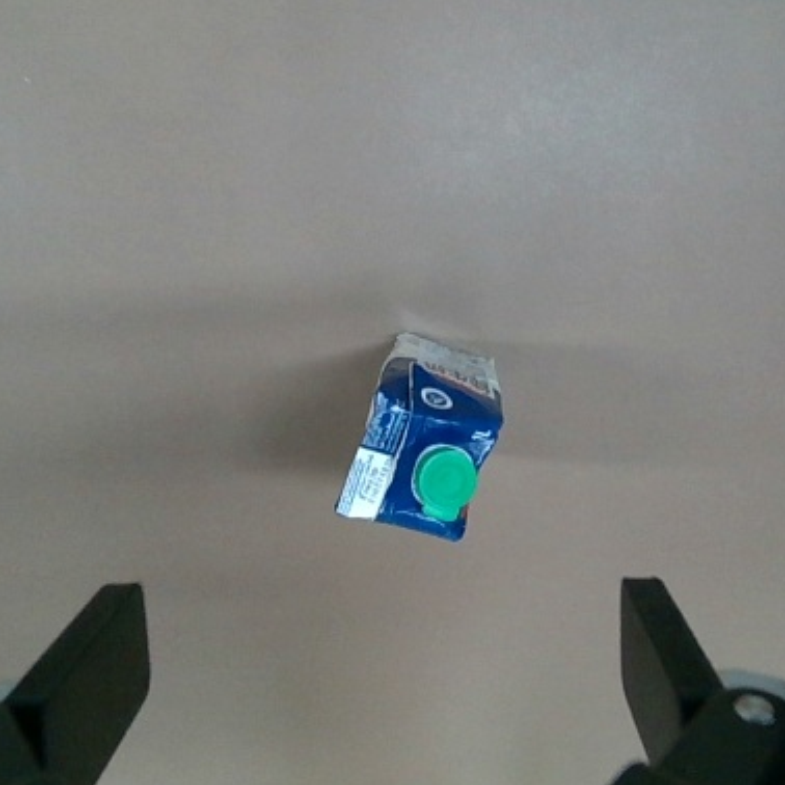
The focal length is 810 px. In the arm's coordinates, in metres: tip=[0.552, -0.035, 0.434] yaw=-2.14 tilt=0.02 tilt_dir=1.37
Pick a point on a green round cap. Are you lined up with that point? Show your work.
Green round cap: at (443, 474)
Spot straight below the gripper: (427, 307)
Error right in the picture ≈ 0.012 m
Error up in the picture ≈ -0.058 m
Picture right, in the arm's axes = (cos(yaw), sin(yaw)) = (cos(-2.14), sin(-2.14)) = (-0.539, -0.842)
Picture up, in the arm's axes = (-sin(yaw), cos(yaw)) = (0.842, -0.539)
Move = error right × picture right + error up × picture up = 0.012 × (-0.539, -0.842) + (-0.058) × (0.842, -0.539) = (-0.055, 0.021) m
Target = tip + move = (0.552, -0.035) + (-0.055, 0.021) = (0.497, -0.014) m
Length of the move = √((-0.055)² + 0.021²) = 0.059 m
Lined up (within 0.02 m)? 0.059 ≥ 0.02, so no
